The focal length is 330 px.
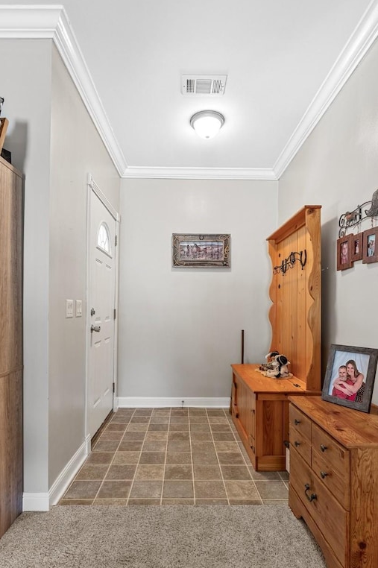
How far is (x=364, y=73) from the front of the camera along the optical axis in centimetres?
202

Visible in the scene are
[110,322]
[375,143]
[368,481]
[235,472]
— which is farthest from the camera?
[110,322]

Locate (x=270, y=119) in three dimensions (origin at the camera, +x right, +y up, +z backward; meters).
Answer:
(0.68, 1.37, -2.86)

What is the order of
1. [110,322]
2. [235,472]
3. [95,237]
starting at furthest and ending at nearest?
1. [110,322]
2. [95,237]
3. [235,472]

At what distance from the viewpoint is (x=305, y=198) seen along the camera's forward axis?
2.96m

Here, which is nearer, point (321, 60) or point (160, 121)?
point (321, 60)

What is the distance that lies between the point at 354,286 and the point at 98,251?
6.60 feet

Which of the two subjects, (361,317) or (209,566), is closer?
(209,566)

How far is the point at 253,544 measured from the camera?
1515 mm

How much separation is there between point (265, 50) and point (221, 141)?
110cm

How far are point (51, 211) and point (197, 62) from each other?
136 cm

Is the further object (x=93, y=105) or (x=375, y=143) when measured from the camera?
(x=93, y=105)

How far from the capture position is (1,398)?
156 centimetres

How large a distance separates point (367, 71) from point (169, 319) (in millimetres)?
2685

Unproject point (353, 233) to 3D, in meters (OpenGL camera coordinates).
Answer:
(1.03, 0.31, -2.09)

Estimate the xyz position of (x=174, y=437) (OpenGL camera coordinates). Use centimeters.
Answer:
(-13, -136, -279)

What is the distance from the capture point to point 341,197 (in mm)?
2260

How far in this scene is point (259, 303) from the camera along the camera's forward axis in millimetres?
3762

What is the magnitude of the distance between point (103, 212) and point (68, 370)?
1.54 m

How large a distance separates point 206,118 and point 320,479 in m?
2.60

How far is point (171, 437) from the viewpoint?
9.16 feet

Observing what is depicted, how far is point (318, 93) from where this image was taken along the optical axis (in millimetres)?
2510

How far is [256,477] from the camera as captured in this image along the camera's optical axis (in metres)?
2.17
